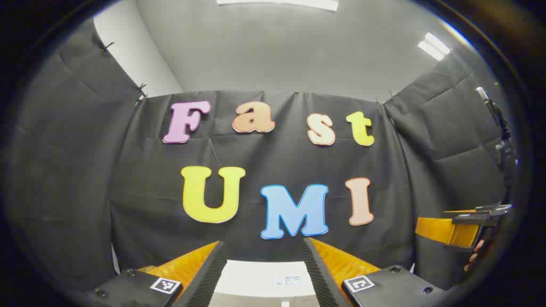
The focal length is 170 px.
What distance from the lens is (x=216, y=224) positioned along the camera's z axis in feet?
2.465

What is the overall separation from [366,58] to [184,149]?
2.546m

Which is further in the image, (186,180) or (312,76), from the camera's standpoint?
(312,76)

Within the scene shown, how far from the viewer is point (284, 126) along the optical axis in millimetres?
1049

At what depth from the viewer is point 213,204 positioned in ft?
2.600

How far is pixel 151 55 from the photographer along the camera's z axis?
1606mm

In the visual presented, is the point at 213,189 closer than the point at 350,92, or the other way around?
the point at 213,189

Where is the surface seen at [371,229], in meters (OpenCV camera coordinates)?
(0.586, 0.483, 0.779)

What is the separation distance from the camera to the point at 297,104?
45.52 inches

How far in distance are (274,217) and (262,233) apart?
0.374 feet

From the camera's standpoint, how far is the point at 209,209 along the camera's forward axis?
76.8 cm

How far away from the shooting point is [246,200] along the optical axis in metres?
0.829

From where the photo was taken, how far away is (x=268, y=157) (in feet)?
3.105

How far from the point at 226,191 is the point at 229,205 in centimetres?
8.5

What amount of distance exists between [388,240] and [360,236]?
21.4 centimetres

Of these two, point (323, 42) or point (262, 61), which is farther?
point (262, 61)

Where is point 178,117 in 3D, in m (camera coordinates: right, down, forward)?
(-0.628, -0.283, 0.991)
